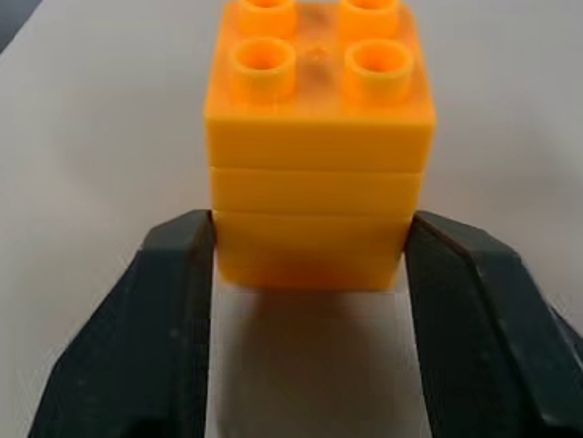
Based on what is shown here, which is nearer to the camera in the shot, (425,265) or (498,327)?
(498,327)

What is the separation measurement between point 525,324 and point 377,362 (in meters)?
0.035

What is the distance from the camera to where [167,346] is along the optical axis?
0.224ft

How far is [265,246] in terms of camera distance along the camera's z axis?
10.9 centimetres

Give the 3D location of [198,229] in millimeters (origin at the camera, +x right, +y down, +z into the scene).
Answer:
(-14, 2, 94)

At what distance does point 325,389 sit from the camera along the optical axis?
0.098 metres

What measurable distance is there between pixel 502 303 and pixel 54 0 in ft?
0.630

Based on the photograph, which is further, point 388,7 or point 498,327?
point 388,7

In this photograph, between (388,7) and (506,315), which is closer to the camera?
(506,315)

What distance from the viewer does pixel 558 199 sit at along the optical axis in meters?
0.122

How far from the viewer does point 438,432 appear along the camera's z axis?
0.088m

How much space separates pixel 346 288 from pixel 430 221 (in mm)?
20

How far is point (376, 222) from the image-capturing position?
0.102 metres

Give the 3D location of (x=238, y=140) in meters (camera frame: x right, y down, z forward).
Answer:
(-0.008, -0.011, 0.090)

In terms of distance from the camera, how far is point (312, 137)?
0.089 metres

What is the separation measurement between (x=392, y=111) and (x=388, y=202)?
0.016m

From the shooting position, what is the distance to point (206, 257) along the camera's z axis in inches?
3.78

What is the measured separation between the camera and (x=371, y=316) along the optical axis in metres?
0.104

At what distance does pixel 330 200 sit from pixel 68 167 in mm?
68

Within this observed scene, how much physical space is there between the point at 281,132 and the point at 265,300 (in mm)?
32

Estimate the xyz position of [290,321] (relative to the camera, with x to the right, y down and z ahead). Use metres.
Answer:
(0.000, 0.017, 0.104)
